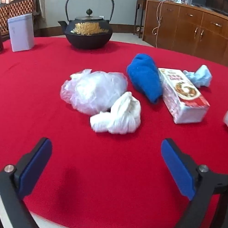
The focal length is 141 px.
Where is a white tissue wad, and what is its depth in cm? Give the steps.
Pixel: (117, 115)
Edges: (110, 108), (128, 133)
Size in pixels = √((128 − 110)² + (133 − 108)²) = 31 px
True size ≈ 3.6 cm
Distance from the camera = focal length × true size ÷ size in pixels = 141 × 3.6 ÷ 31 = 16.4 cm
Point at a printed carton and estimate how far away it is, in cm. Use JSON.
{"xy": [183, 97], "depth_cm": 18.0}
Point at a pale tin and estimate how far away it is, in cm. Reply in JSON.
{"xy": [21, 32], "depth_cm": 36.6}
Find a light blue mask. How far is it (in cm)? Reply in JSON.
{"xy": [200, 75], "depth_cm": 24.3}
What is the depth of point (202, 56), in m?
1.173
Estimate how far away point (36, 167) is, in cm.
8.0
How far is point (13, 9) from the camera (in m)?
1.601
